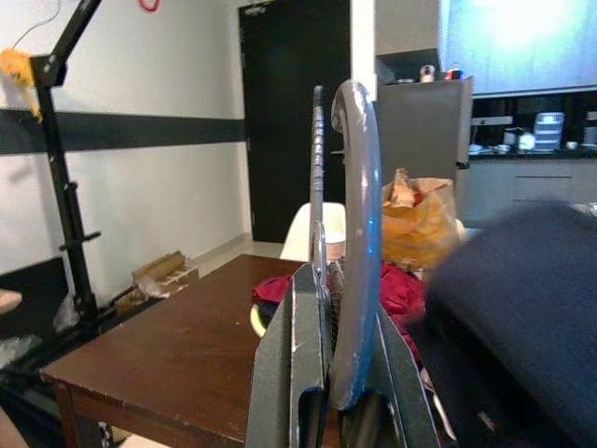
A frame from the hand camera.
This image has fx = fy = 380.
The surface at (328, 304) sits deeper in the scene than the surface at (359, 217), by twenty-eight millimetres.
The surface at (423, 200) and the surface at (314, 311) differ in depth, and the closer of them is the surface at (314, 311).
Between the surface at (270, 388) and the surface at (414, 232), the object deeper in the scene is the surface at (414, 232).
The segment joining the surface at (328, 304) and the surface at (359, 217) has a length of thirty-five millimetres.
